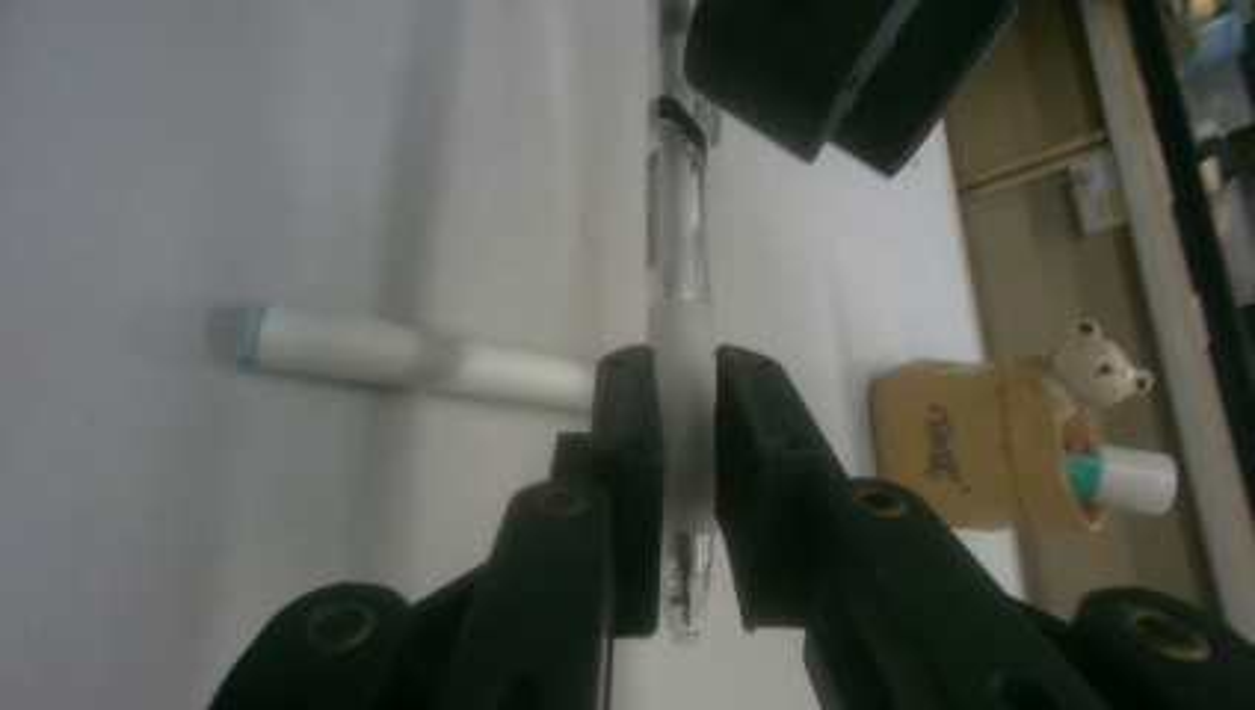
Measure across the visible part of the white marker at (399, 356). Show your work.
Real span ≈ 1.3 cm
Endpoints: (395, 388), (404, 326)
Span in pixels = sqrt((404 - 395)^2 + (388 - 326)^2) = 63 px
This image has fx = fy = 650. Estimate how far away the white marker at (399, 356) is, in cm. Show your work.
Distance from the camera = focal length * real span / span in pixels = 650 * 1.3 / 63 = 13.4 cm
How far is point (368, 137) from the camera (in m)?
0.15
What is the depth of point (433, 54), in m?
0.16
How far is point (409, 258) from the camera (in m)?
0.15
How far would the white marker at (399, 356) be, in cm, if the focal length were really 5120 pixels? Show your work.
Distance from the camera = focal length * real span / span in pixels = 5120 * 1.3 / 63 = 105.7 cm
